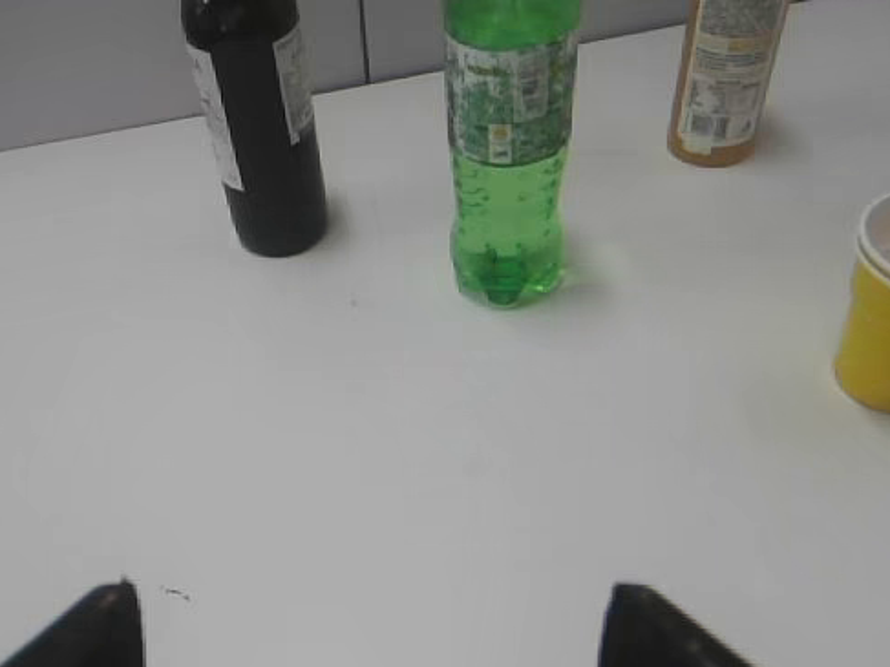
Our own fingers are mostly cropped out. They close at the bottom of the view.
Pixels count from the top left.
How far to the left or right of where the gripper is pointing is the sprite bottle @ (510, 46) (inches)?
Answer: 2.5 in to the right
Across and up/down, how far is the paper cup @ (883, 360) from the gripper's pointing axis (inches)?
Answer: 9.0 in to the right, 1.7 in down
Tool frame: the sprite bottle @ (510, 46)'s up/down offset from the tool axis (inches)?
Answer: 3.3 in up
